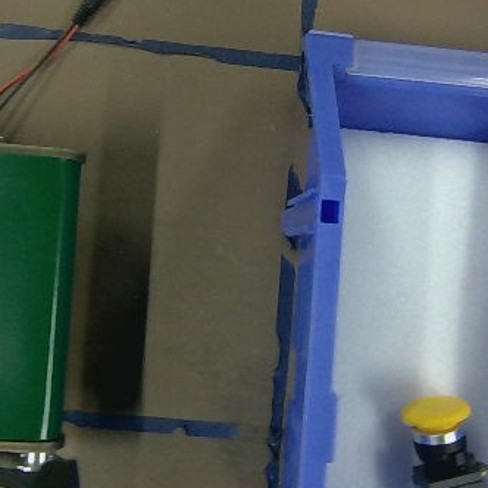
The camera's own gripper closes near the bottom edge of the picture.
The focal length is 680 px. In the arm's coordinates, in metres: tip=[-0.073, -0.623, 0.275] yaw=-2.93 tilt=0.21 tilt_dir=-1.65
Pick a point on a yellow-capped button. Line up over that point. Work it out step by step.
Yellow-capped button: at (431, 415)
Spot straight below the gripper: (229, 359)
Error right in the image ≈ 0.110 m
Error up in the image ≈ -0.029 m
Image right, in the arm's axes = (cos(yaw), sin(yaw)) = (cos(-2.93), sin(-2.93)) = (-0.978, -0.210)
Image up, in the arm's axes = (-sin(yaw), cos(yaw)) = (0.210, -0.978)
Move = error right × image right + error up × image up = 0.110 × (-0.978, -0.210) + (-0.029) × (0.210, -0.978) = (-0.114, 0.005) m
New position = tip + move = (-0.073, -0.623) + (-0.114, 0.005) = (-0.187, -0.618) m
Distance to move = √((-0.114)² + 0.005²) = 0.114 m
Lined up to begin with (within 0.02 m)? 0.114 ≥ 0.02, so no
